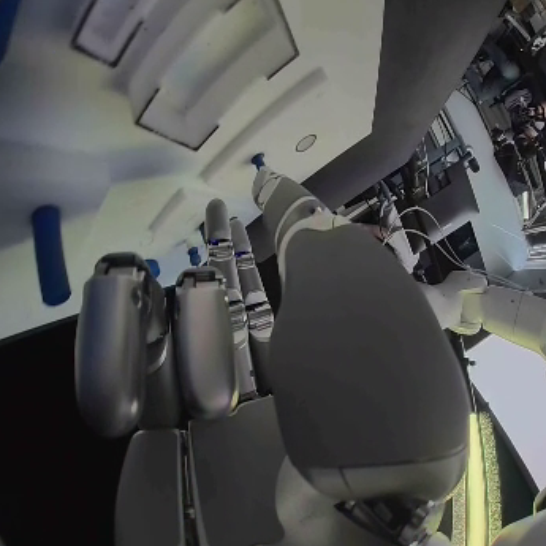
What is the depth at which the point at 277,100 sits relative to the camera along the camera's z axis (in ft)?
0.416

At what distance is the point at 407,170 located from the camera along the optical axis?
0.678m

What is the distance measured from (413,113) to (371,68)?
0.196 meters

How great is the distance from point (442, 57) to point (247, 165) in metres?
0.242

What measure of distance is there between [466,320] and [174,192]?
56.6 cm

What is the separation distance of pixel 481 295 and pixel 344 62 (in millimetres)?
491

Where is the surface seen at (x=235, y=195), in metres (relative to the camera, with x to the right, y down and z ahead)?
(-0.039, -0.063, 0.211)

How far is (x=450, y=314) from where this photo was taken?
1.158 feet

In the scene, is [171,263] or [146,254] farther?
[171,263]

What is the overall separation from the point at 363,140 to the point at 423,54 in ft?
0.448

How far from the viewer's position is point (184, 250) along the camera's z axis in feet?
0.906

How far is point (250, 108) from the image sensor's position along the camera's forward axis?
124mm

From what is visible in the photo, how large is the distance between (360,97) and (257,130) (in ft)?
0.362

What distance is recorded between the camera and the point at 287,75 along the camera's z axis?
0.111 meters

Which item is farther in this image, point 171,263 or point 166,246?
point 171,263

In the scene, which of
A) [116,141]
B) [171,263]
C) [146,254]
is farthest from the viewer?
[171,263]

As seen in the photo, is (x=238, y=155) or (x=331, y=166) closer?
(x=238, y=155)

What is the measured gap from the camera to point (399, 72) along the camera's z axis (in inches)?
5.95

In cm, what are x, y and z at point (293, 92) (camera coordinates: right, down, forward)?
(1.2, -9.8, 12.4)

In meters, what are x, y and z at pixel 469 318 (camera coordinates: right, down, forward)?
(0.438, 0.087, 0.347)

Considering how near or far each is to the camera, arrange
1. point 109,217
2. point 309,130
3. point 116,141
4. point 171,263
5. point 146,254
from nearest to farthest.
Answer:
point 116,141 < point 109,217 < point 309,130 < point 146,254 < point 171,263

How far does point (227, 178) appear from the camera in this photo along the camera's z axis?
0.570 feet

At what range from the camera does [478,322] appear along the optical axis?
1.093 ft
